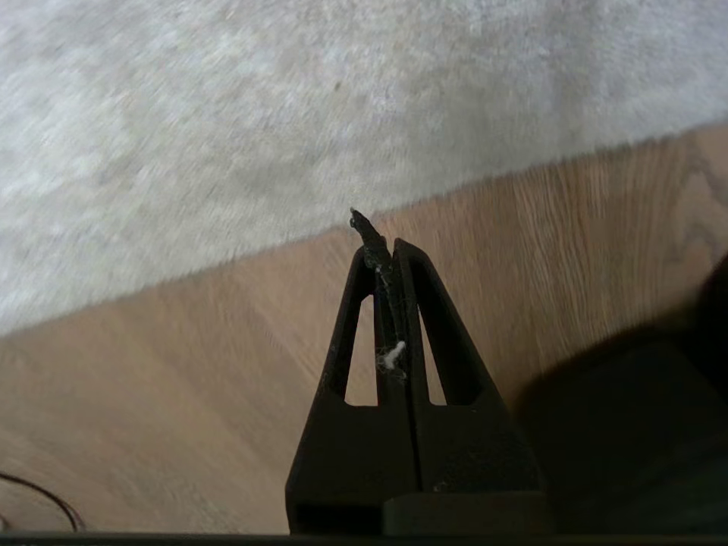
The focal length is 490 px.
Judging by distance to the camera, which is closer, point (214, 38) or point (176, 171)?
point (214, 38)

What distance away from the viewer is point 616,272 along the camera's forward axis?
1.566 ft

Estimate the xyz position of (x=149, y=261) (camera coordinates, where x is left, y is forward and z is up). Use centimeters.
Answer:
(18.2, 41.2, 1.0)

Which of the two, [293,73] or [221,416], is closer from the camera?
[293,73]

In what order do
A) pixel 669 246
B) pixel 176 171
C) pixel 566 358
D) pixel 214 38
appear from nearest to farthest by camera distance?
1. pixel 214 38
2. pixel 176 171
3. pixel 669 246
4. pixel 566 358

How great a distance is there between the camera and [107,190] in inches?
14.31

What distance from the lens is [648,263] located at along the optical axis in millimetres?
472

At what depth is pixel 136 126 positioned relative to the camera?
1.091 ft

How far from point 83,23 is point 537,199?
0.347 m

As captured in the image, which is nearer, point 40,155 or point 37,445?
point 40,155

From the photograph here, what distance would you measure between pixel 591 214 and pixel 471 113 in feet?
0.519

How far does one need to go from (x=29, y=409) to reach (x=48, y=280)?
0.217 m

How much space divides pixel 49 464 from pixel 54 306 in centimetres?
31.1

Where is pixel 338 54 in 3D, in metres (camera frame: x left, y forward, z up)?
(0.016, 0.314, 0.139)

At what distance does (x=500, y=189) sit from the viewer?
1.329ft

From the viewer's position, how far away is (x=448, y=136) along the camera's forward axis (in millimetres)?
358

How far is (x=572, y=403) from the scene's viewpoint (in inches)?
19.34

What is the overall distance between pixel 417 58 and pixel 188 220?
0.209 metres

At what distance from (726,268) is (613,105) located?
0.231 metres

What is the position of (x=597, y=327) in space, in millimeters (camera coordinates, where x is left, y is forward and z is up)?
(-247, 528, -57)

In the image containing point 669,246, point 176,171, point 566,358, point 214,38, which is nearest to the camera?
point 214,38

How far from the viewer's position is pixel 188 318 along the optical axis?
47.3cm

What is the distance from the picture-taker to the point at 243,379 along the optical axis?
1.791ft
